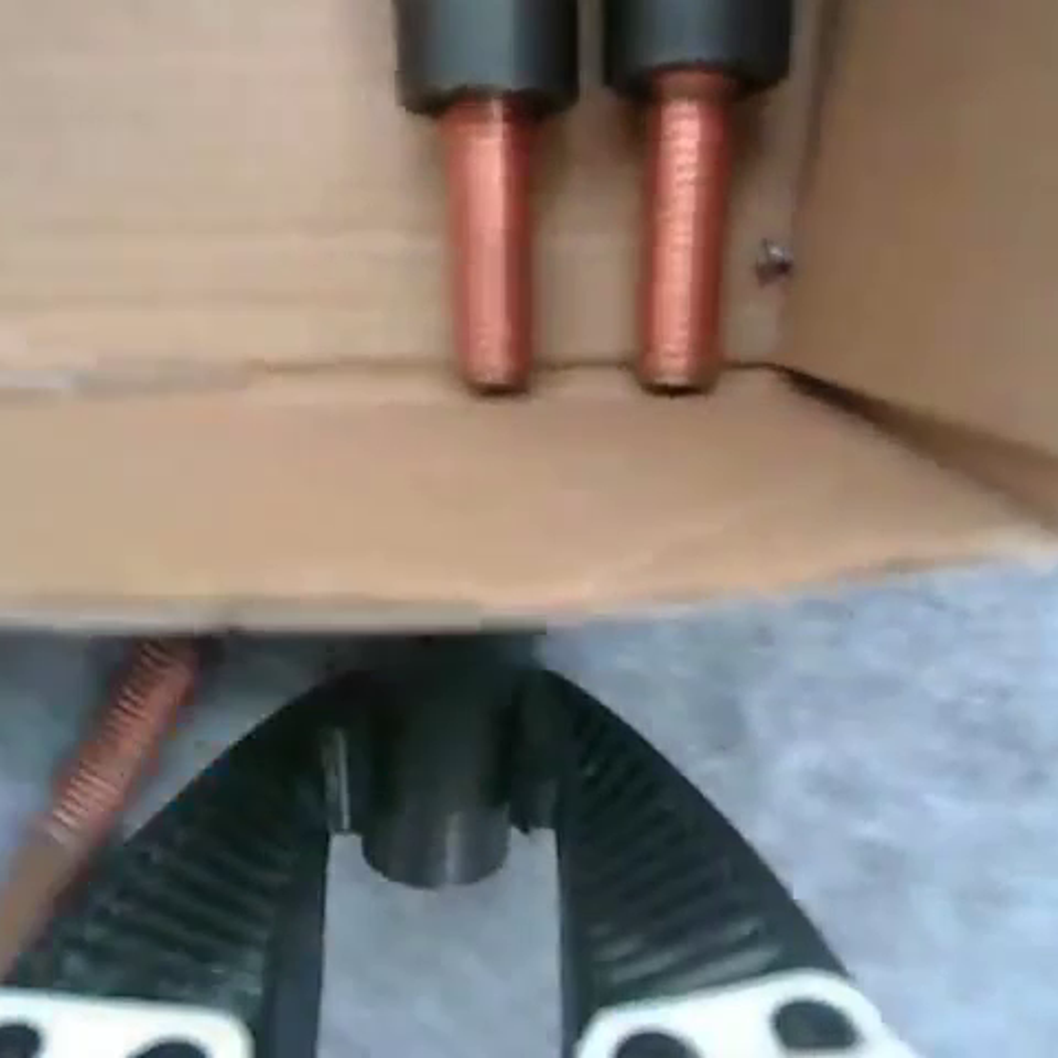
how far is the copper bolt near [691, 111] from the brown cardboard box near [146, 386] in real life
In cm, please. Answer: Roughly 6.4 centimetres
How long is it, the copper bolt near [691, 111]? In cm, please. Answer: Roughly 3.0 centimetres
